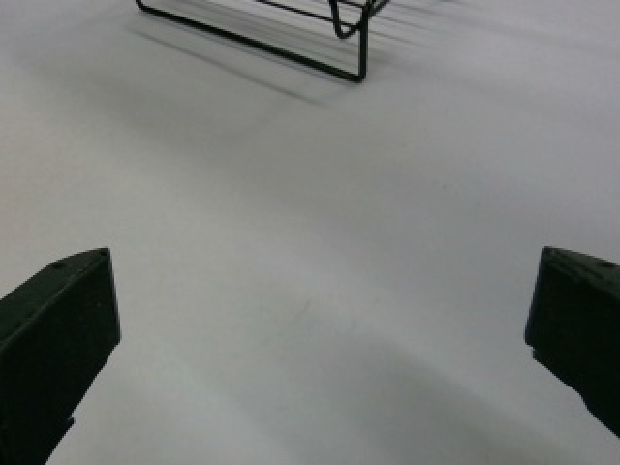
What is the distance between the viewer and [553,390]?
0.13 meters

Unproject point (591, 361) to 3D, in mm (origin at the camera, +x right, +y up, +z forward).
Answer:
(50, -23, 78)

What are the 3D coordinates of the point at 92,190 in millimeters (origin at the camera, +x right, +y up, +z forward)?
(-107, 21, 199)

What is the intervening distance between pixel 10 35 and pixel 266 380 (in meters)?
0.34

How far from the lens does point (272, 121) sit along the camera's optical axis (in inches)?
8.69

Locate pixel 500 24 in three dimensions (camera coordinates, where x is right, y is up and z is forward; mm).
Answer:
(114, 125, 259)

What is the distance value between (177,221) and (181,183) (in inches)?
0.95

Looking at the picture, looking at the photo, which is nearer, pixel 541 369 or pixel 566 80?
pixel 541 369

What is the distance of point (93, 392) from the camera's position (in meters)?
0.14

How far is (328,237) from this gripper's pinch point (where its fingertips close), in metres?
0.06

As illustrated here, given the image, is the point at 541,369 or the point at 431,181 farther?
the point at 431,181

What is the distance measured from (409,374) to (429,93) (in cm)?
14.9

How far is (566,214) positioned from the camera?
0.17 m

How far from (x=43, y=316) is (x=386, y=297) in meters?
0.12

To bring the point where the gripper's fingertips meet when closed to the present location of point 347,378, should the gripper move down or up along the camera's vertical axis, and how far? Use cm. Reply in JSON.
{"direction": "down", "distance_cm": 4.2}

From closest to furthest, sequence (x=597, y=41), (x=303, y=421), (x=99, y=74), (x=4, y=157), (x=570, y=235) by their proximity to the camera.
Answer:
(x=303, y=421)
(x=570, y=235)
(x=4, y=157)
(x=597, y=41)
(x=99, y=74)

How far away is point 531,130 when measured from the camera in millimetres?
203

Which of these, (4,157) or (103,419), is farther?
(4,157)

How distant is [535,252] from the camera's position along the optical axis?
16.3cm

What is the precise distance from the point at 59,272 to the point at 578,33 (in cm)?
28.7

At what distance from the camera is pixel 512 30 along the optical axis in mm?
254

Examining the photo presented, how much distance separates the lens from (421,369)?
0.458ft

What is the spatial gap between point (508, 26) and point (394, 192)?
15.0cm

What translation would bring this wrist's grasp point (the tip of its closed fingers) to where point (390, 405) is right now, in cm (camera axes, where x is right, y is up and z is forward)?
(2.4, -4.8, 2.1)

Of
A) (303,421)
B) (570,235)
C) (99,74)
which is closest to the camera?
(303,421)

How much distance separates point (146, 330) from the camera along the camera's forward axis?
0.15m

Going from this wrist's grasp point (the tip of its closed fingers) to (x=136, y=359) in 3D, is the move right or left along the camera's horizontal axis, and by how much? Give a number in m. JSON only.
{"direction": "left", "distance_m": 0.064}
